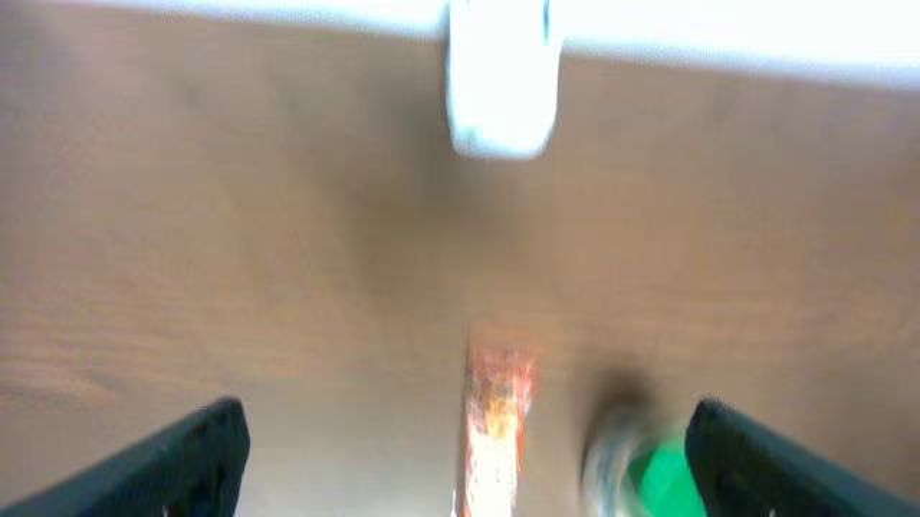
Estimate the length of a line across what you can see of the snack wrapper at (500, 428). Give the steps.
True span ≈ 4.3 cm
Endpoints: (465, 425), (523, 430)
Span in pixels = √((523 - 465)² + (430 - 425)²) = 58 px
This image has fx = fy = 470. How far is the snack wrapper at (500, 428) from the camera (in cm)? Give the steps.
Distance from the camera = focal length · true span / span in pixels = 470 · 4.3 / 58 = 34.8 cm
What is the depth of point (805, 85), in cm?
54.8
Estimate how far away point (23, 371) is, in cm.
30.5
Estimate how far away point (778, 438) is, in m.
0.073
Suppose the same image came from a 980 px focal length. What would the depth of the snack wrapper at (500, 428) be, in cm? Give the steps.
Distance from the camera = focal length · true span / span in pixels = 980 · 4.3 / 58 = 72.7 cm
